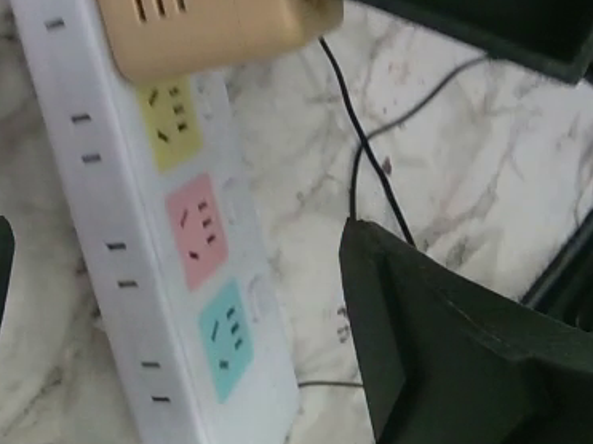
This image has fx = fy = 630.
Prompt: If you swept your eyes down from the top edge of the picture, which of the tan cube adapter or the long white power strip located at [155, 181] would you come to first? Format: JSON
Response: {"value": "the tan cube adapter"}

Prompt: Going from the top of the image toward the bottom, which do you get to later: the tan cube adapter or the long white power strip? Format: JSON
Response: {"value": "the long white power strip"}

